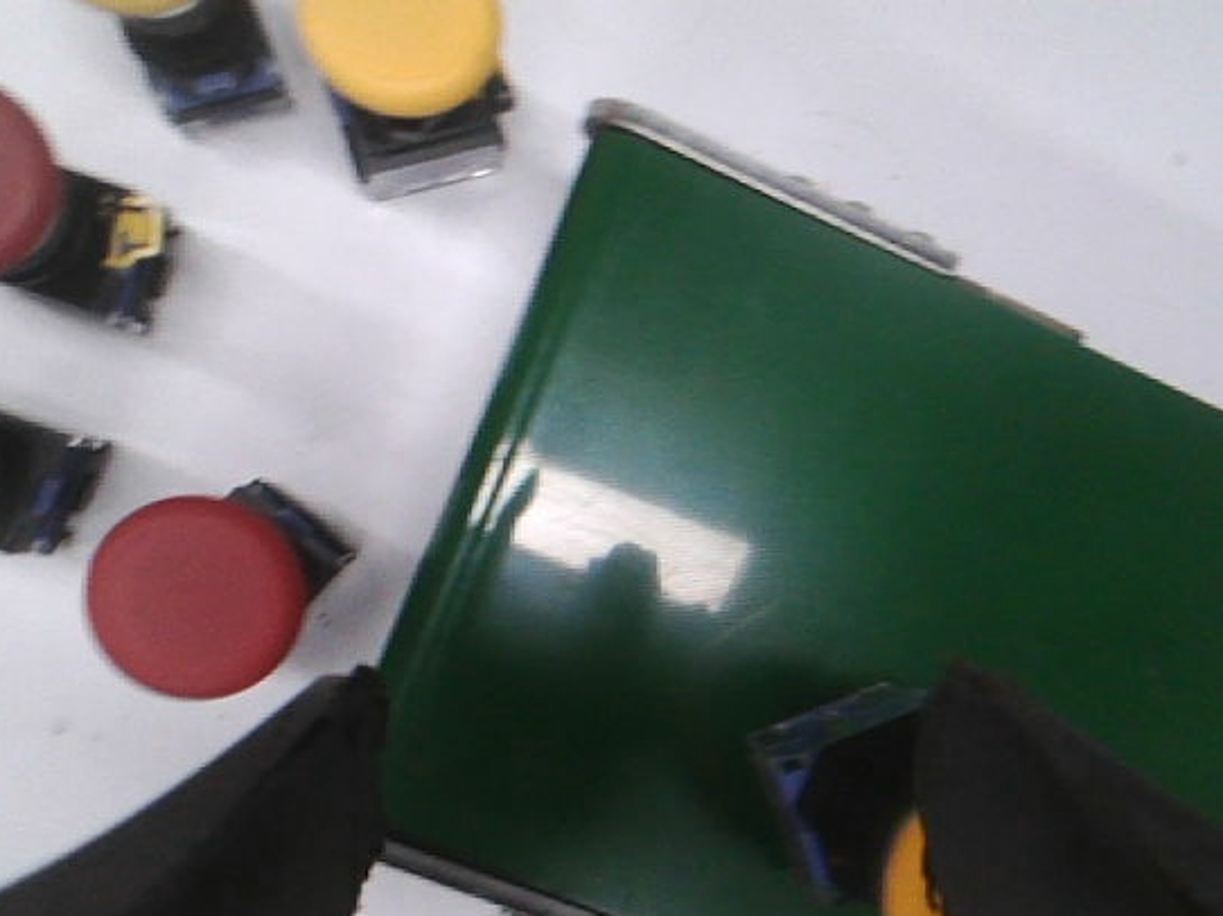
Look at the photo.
7cm of clearance, enough for the red button near 197,592?
yes
Distance of the yellow mushroom-head push button near 409,66 from the lens? In centimetres, please. Just the number.
21.1
What's the range from the camera to the red button near 197,592? In centimetres, please. Just the number.
20.3
